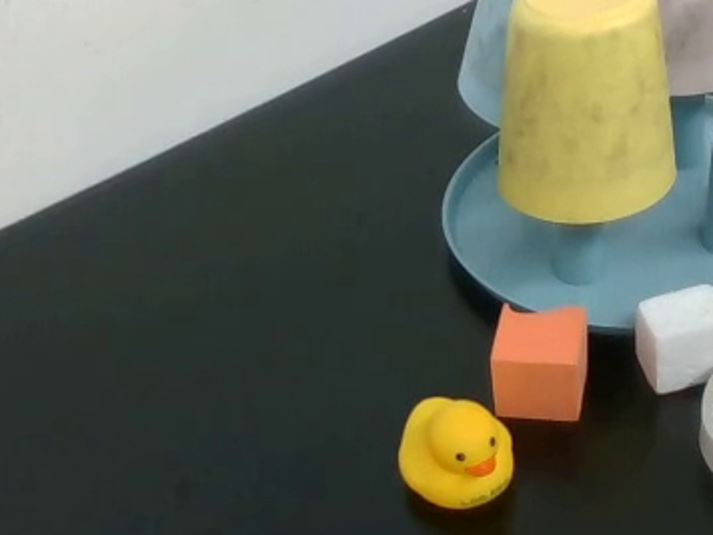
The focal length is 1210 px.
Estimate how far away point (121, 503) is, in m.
0.531
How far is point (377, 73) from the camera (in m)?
0.777
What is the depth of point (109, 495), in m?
0.536
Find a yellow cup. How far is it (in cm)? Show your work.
Location: (585, 127)
Endpoints: (503, 96), (667, 96)
Size in pixels = 667 − 503 = 164 px
Real size ≈ 6.9 cm
Distance = focal length × real size ÷ size in pixels = 1210 × 6.9 ÷ 164 = 50.9 cm
